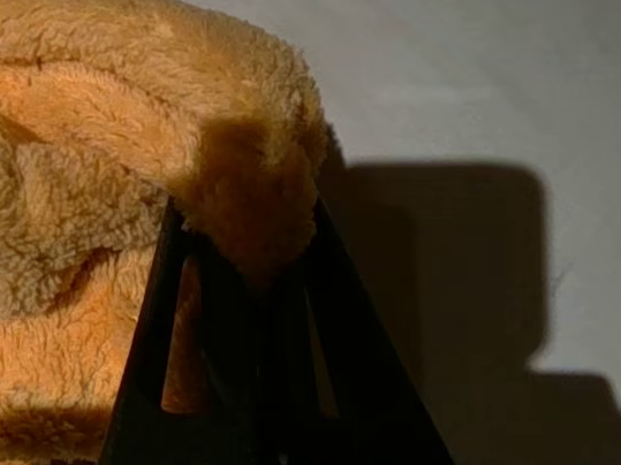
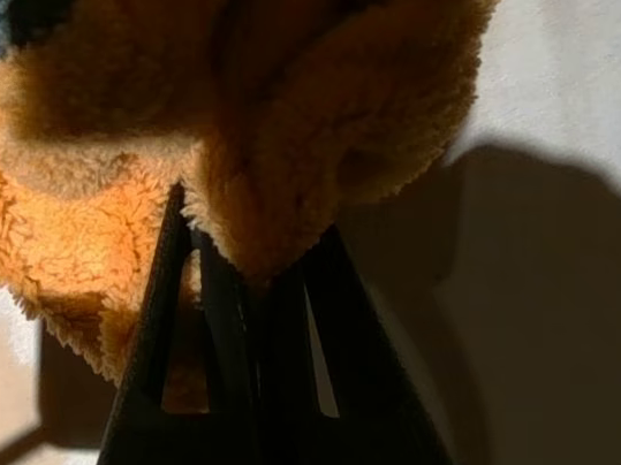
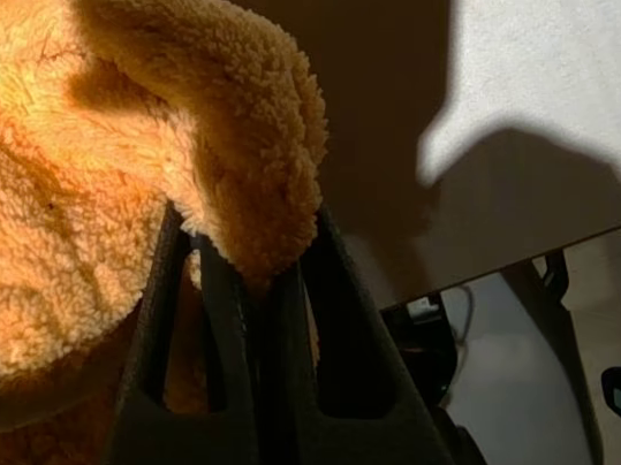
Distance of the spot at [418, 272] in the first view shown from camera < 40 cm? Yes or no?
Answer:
yes
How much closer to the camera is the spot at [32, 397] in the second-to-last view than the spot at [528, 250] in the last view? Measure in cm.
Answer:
3.0 cm
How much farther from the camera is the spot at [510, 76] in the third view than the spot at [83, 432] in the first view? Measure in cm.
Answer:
7.6 cm
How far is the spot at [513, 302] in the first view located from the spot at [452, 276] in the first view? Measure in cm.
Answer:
1.7 cm
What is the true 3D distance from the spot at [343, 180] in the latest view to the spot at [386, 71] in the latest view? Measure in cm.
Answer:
2.8 cm
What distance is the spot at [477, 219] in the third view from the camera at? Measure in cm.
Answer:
20.0 cm
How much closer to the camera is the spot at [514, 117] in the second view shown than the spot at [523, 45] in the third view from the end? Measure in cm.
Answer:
3.3 cm
